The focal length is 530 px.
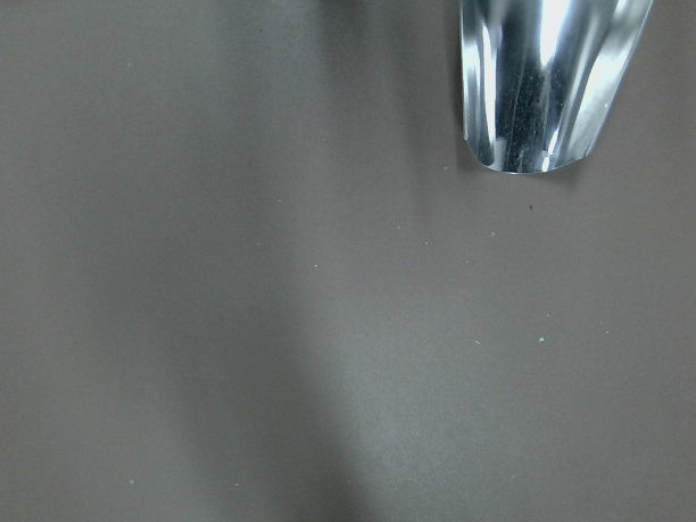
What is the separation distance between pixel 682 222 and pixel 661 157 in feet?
0.132

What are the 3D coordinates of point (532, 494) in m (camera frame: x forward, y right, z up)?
(0.326, 0.115, -0.145)

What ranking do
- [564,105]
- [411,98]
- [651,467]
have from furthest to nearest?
[651,467] > [411,98] > [564,105]

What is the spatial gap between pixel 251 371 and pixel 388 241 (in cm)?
11.5

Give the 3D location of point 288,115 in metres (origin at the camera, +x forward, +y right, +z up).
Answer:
(0.305, -0.035, 0.084)

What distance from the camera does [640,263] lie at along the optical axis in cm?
31.1

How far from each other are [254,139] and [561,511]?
0.969 feet

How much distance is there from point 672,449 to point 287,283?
0.258 meters

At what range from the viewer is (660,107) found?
302 millimetres

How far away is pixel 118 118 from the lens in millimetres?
306

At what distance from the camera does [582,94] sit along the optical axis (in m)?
0.280

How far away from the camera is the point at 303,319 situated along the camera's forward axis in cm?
31.7

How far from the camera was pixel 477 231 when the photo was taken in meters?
0.310

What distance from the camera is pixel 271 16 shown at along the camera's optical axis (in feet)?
0.983

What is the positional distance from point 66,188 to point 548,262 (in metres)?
0.288

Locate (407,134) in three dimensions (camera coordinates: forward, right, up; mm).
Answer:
(305, 35, 73)

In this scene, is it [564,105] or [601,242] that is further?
[601,242]

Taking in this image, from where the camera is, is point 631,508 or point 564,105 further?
point 631,508

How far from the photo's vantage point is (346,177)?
1.011 feet

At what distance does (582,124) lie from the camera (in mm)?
283

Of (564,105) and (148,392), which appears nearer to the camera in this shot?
(564,105)

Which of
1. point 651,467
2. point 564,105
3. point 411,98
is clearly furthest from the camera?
point 651,467

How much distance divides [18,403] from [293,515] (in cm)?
18.5
